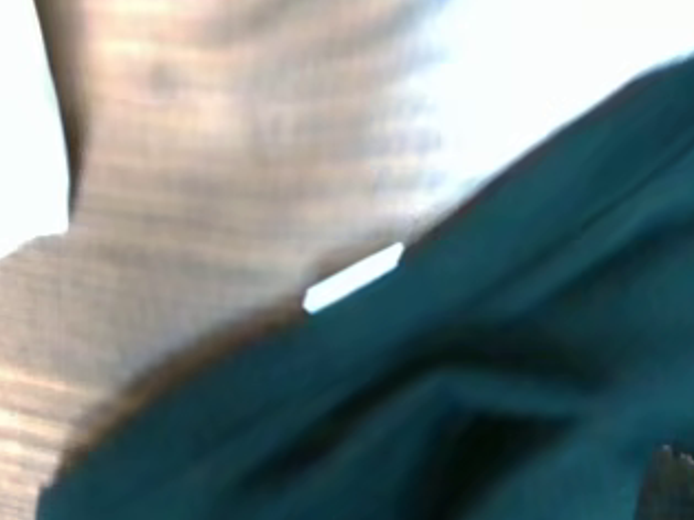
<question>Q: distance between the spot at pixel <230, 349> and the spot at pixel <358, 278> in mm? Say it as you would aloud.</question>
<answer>thirty-nine millimetres</answer>
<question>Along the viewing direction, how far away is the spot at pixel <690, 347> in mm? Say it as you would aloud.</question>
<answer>one hundred seventy-six millimetres</answer>
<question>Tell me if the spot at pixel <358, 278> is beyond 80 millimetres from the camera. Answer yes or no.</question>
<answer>yes</answer>
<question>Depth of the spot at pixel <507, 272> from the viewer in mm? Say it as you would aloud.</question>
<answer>one hundred seventy-seven millimetres</answer>
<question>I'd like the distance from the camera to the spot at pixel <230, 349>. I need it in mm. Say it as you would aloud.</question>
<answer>one hundred ninety millimetres</answer>
